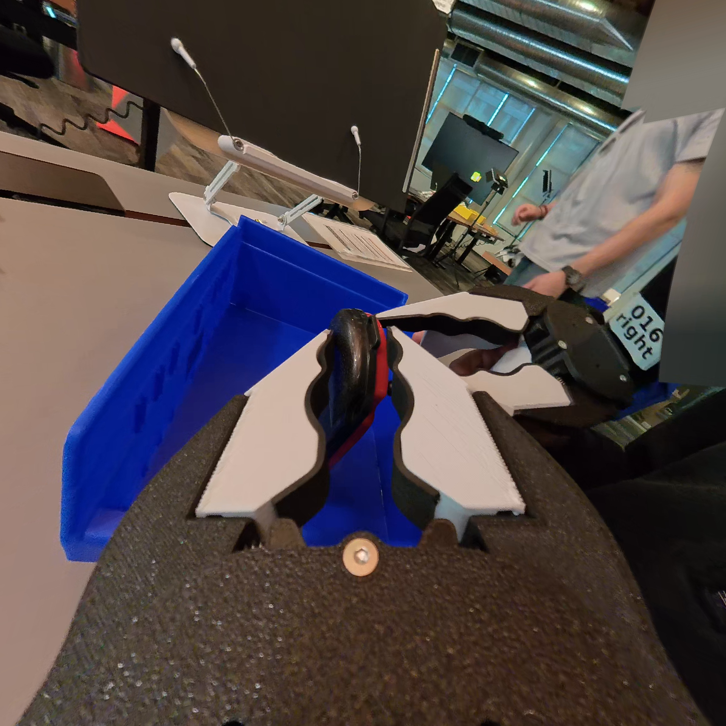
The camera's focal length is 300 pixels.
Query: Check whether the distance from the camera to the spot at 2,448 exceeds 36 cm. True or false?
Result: False.
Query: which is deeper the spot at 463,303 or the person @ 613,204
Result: The person @ 613,204.
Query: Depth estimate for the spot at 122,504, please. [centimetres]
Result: 16.7 cm.
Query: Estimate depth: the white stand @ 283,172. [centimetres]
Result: 40.8 cm.
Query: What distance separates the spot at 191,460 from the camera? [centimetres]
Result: 7.3 cm.
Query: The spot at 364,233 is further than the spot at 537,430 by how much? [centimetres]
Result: 75.4 cm.
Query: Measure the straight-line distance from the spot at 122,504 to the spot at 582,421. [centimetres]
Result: 25.2 cm.
